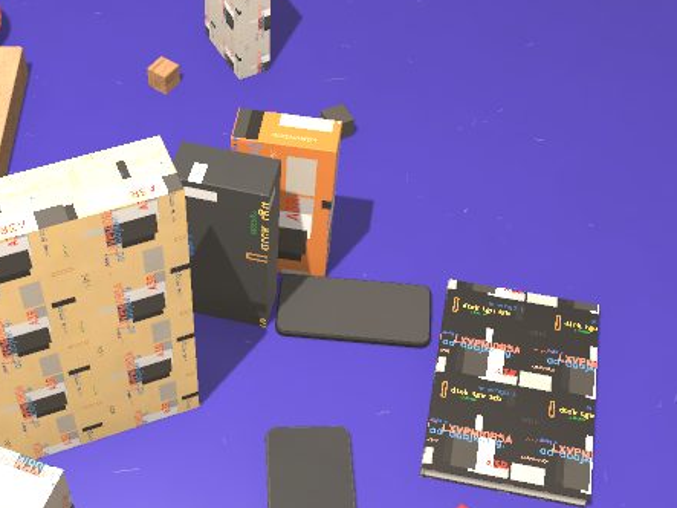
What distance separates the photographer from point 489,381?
38.48 inches

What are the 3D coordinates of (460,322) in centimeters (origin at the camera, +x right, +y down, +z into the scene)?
(11.2, 6.3, 101.6)

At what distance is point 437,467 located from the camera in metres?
0.92

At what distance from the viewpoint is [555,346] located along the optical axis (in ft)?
3.30

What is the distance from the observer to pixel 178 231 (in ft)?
2.51

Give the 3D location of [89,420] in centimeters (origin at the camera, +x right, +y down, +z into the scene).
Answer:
(-20.9, 13.9, 90.0)

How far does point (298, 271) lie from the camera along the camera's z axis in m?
1.05

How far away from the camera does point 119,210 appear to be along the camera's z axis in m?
0.72

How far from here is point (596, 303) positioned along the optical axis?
106.0 cm

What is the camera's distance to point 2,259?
0.71 meters

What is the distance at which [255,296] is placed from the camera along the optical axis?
0.98 metres
